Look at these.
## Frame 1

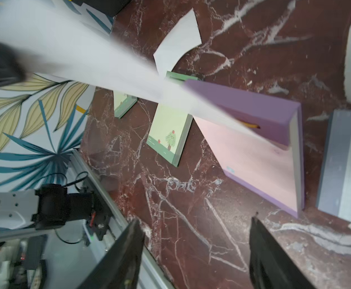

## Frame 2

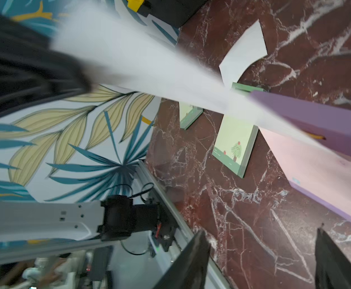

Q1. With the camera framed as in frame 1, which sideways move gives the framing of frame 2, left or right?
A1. left

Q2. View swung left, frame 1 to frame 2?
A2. yes

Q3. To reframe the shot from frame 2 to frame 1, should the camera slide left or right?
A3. right

